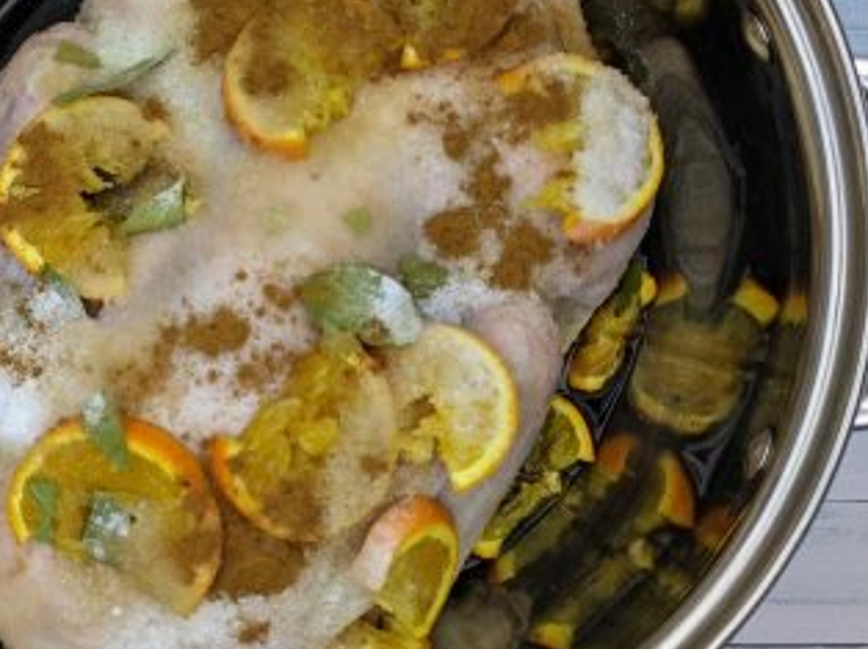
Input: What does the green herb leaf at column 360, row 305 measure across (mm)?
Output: 18
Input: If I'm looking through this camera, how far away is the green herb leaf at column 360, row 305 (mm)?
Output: 629
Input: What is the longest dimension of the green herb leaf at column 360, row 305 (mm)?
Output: 34
